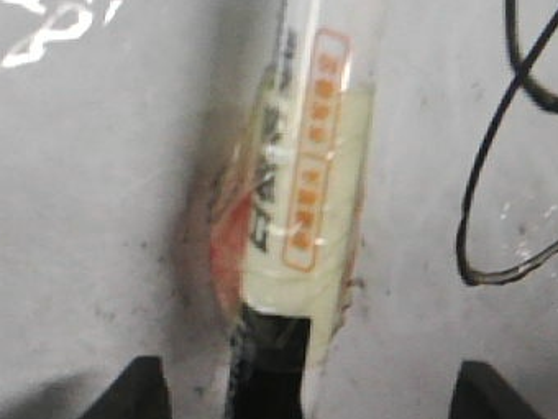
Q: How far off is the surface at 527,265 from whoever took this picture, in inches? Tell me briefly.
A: I'd estimate 7.6 inches.
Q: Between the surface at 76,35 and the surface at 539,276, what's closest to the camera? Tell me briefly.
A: The surface at 76,35 is nearer.
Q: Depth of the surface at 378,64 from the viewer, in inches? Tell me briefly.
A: Its depth is about 5.8 inches.
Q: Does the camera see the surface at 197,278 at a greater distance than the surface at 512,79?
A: no
